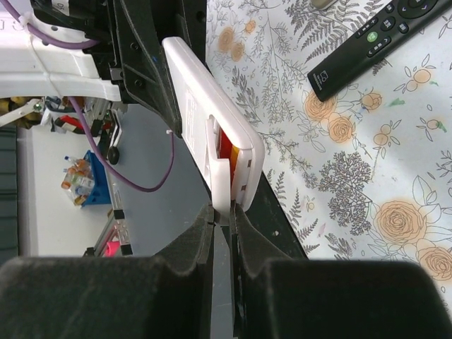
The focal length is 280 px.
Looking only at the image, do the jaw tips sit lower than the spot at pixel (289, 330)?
nope
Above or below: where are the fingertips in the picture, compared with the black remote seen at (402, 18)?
below
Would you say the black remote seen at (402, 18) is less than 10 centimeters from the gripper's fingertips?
nope
